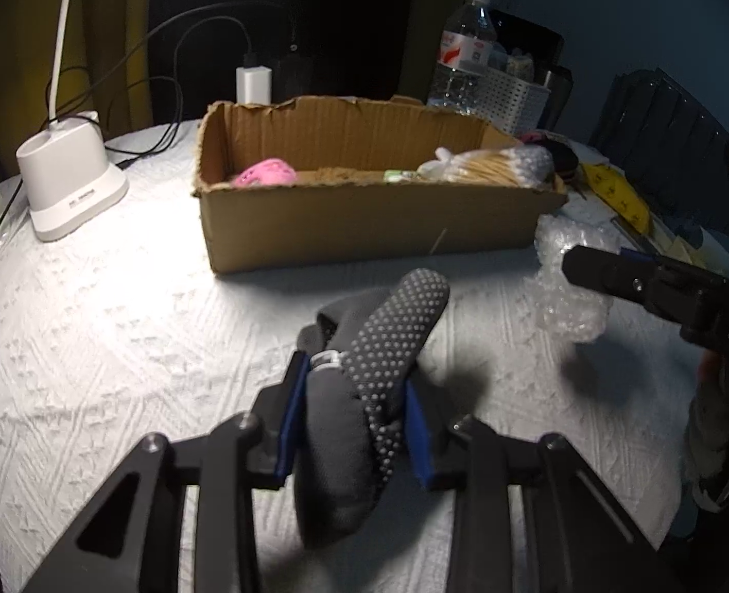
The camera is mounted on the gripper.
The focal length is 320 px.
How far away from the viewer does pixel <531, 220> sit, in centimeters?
Approximately 21.4 cm.
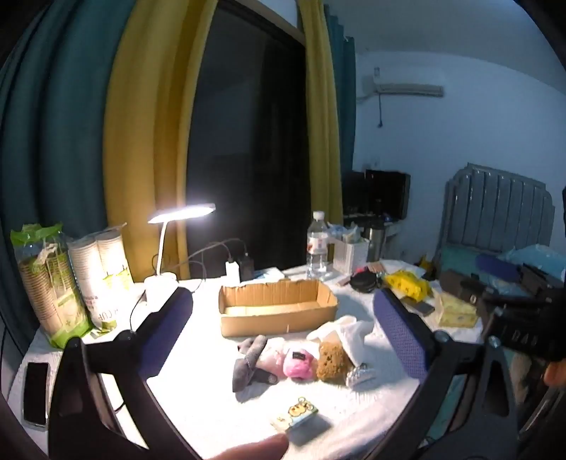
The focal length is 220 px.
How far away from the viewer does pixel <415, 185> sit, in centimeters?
Approximately 194.9 cm.
